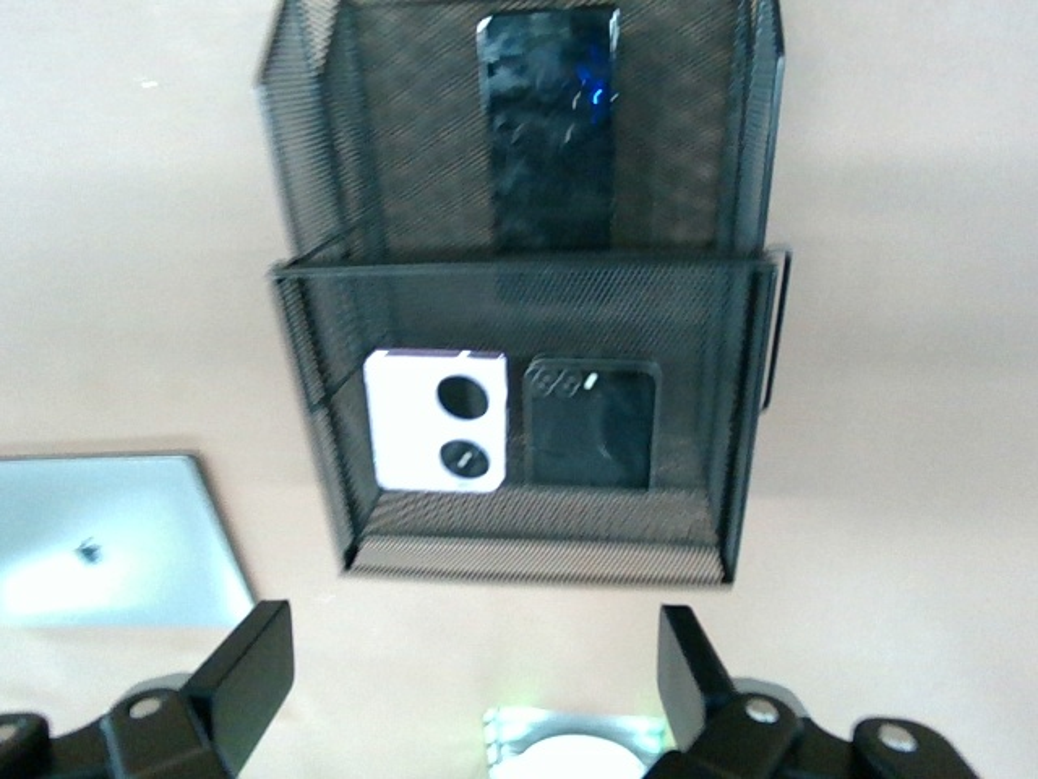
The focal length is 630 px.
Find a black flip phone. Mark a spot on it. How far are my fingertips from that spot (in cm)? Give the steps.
Where the fingertips would meet: at (481, 620), depth: about 16.4 cm
Black flip phone: at (545, 60), depth: about 33.2 cm
Forward = object depth - fingertip depth = 33.2 - 16.4 = 16.8 cm
Right of the fingertips: about 2.3 cm
Down from the fingertips: about -23.6 cm
Distance = sqrt(forward^2 + right^2 + down^2) = sqrt(16.8^2 + 2.3^2 + (-23.6)^2) = 29.1 cm
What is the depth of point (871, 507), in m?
0.52
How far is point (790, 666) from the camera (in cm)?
61.0
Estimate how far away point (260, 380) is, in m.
0.53
